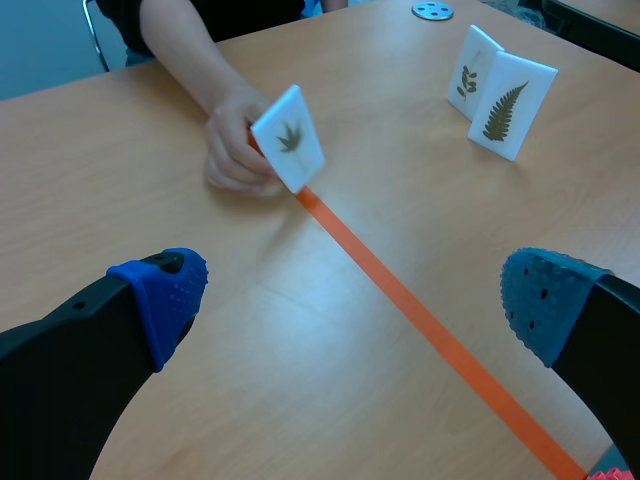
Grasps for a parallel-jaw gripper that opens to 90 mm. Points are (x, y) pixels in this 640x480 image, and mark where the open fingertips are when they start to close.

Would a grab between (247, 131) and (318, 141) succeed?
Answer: Yes

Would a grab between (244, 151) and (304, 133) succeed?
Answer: No

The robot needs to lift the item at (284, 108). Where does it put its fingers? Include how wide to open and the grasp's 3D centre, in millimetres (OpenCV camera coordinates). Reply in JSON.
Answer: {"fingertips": [[251, 161], [312, 113]], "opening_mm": 86, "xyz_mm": [-36, -101, 353]}

